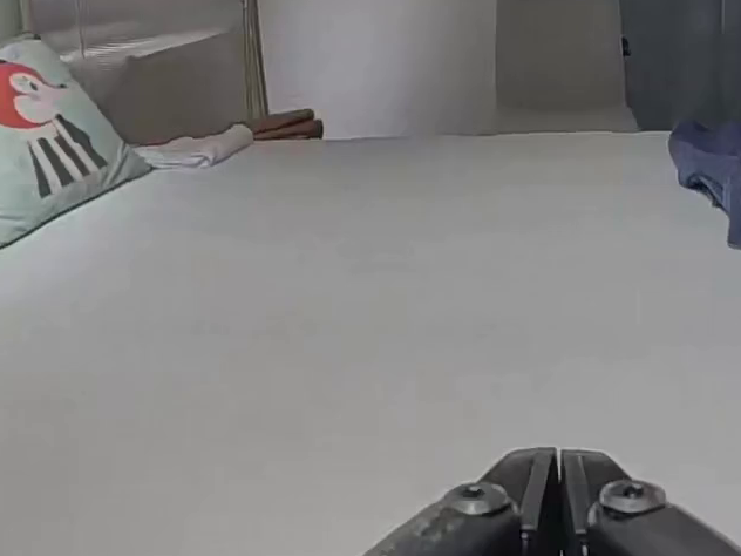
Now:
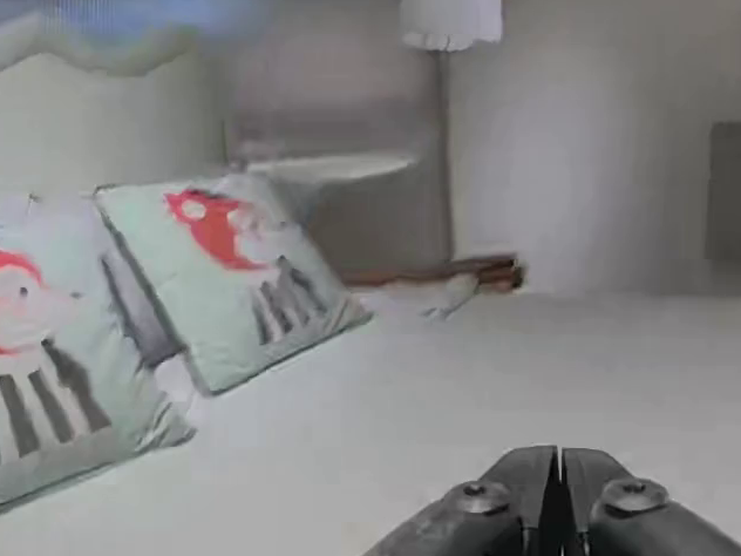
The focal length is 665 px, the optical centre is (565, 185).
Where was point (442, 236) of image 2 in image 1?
[256, 98]
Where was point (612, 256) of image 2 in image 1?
[422, 117]
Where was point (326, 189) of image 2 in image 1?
[134, 55]
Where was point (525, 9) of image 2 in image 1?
out of view
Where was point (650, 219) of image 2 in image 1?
[457, 79]
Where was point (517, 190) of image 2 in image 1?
[320, 49]
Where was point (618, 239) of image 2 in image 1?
[427, 100]
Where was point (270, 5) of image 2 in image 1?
out of view
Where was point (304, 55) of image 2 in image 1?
out of view
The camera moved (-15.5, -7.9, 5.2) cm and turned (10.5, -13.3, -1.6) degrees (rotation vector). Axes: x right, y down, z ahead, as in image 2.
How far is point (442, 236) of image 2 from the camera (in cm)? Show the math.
In image 1: (256, 98)
Lens distortion: too large to triangulate
Estimated depth ≈ 292.7 cm
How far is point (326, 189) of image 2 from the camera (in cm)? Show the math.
In image 1: (134, 55)
Lens distortion: too large to triangulate
Estimated depth ≈ 213.8 cm
